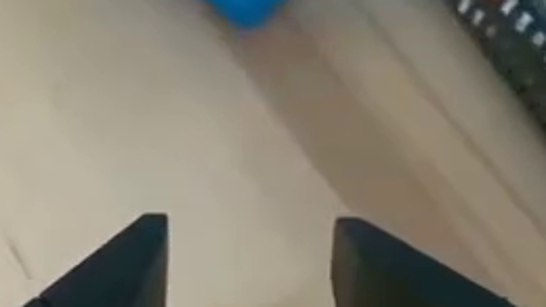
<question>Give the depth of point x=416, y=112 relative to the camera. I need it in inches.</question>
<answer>9.5 in.</answer>
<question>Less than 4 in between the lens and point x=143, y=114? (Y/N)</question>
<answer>N.</answer>
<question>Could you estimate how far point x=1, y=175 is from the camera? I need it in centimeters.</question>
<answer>21.8 cm.</answer>
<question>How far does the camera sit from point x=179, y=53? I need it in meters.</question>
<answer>0.239 m.</answer>
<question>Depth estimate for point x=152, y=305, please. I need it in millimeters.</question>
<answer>85 mm.</answer>
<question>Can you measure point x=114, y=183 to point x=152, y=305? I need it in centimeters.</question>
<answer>14.2 cm.</answer>
